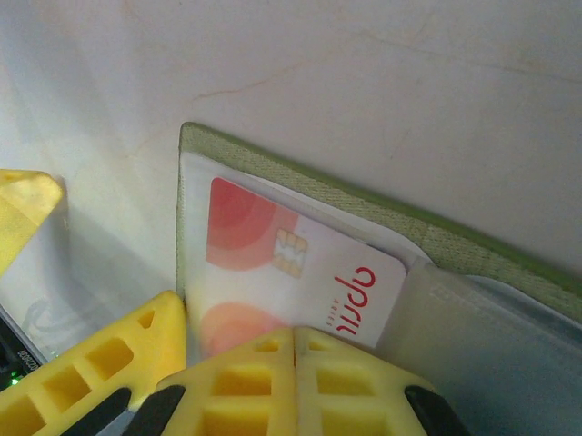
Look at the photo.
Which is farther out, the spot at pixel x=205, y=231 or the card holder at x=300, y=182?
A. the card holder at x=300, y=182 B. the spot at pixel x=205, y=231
B. the spot at pixel x=205, y=231
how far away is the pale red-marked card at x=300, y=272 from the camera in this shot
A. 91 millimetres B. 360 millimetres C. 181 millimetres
A. 91 millimetres
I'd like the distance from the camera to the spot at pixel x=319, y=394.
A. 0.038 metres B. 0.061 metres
B. 0.061 metres
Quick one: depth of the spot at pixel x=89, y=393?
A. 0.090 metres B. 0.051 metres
A. 0.090 metres
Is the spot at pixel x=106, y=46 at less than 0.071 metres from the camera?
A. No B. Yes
A. No
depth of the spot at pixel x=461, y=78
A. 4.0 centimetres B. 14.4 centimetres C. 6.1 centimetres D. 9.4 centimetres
C. 6.1 centimetres
